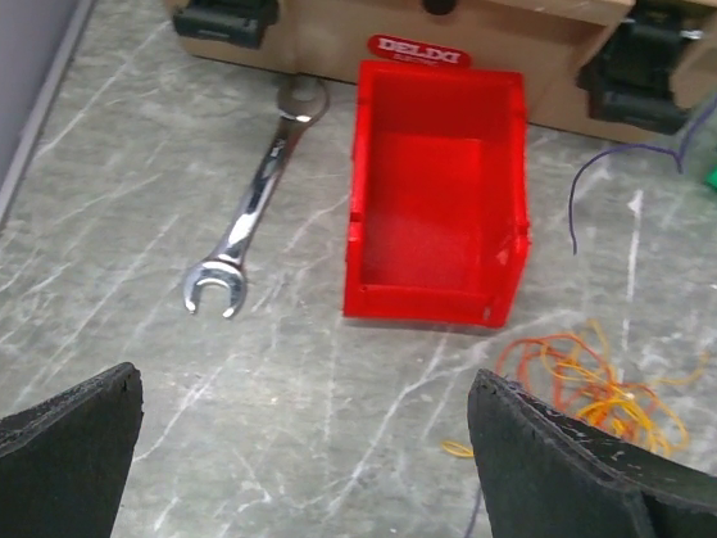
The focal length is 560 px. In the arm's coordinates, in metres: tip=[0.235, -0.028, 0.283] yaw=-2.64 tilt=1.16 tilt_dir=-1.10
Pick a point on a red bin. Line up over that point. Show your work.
Red bin: pixel (438, 207)
Spot straight below the gripper: (298, 433)
Error right in the picture ≈ 0.110 m
Error up in the picture ≈ 0.182 m
Picture right, in the arm's axes = (cos(yaw), sin(yaw)) = (cos(-2.64), sin(-2.64)) = (-0.877, -0.481)
Picture up, in the arm's axes = (-sin(yaw), cos(yaw)) = (0.481, -0.877)
Move = error right × picture right + error up × picture up = 0.110 × (-0.877, -0.481) + 0.182 × (0.481, -0.877) = (-0.009, -0.213) m
Target = tip + move = (0.235, -0.028) + (-0.009, -0.213) = (0.226, -0.241) m
Length of the move = √((-0.009)² + (-0.213)²) = 0.213 m
Lined up to begin with (within 0.02 m)? 0.213 ≥ 0.02, so no
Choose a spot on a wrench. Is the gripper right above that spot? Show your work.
Wrench: pixel (249, 220)
Spot straight below the gripper: (298, 433)
Error right in the picture ≈ -0.043 m
Error up in the picture ≈ 0.167 m
Picture right, in the arm's axes = (cos(yaw), sin(yaw)) = (cos(-2.64), sin(-2.64)) = (-0.877, -0.481)
Picture up, in the arm's axes = (-sin(yaw), cos(yaw)) = (0.481, -0.877)
Move = error right × picture right + error up × picture up = -0.043 × (-0.877, -0.481) + 0.167 × (0.481, -0.877) = (0.118, -0.126) m
Target = tip + move = (0.235, -0.028) + (0.118, -0.126) = (0.353, -0.154) m
Length of the move = √(0.118² + (-0.126)²) = 0.173 m
Lined up (within 0.02 m)? 0.173 ≥ 0.02, so no
